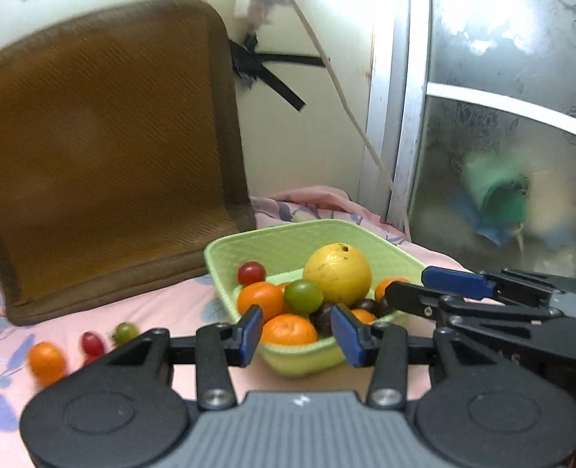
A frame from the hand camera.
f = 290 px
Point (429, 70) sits 40.5 centimetres from the camera.
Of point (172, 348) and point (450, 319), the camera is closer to point (172, 348).
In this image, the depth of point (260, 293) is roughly 21.2 centimetres.
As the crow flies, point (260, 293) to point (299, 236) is 12.3 centimetres.
